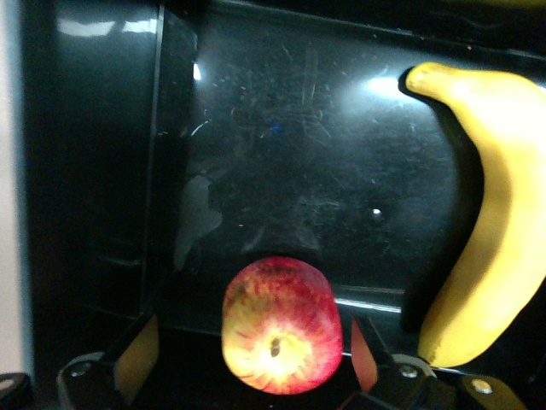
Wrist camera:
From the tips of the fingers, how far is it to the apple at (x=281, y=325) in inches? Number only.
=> 0.6
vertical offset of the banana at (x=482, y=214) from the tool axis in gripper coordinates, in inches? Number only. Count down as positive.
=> -2.2
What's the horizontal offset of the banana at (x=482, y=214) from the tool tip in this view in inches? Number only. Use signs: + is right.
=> +5.4
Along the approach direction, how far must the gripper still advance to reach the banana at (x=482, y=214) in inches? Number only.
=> 1.6
